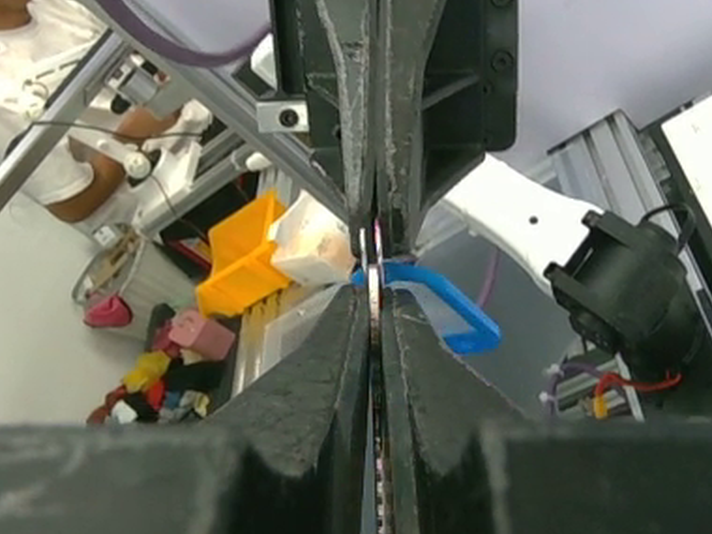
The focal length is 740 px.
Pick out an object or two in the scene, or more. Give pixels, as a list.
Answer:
- blue tag (446, 295)

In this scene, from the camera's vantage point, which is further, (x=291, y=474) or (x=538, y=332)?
(x=538, y=332)

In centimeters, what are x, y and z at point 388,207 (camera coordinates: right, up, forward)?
(0.6, 1.2, 14.3)

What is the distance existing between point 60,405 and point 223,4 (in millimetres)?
2179

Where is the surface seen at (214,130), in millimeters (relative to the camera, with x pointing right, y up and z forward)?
(-277, 270, 1451)

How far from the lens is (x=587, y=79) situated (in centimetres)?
74.0

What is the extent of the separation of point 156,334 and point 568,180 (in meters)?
2.28

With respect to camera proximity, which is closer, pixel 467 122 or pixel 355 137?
pixel 355 137

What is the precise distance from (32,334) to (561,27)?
235.8cm

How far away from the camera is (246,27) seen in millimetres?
695

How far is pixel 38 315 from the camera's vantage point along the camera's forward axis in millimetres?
2649

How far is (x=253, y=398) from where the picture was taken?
91mm

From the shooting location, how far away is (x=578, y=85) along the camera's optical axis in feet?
2.45

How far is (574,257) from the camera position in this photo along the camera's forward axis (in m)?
0.50

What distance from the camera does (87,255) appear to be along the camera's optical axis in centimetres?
295.7

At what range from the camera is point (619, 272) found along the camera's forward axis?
0.49 metres

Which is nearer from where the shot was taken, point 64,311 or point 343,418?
point 343,418

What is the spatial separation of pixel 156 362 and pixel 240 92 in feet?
6.84
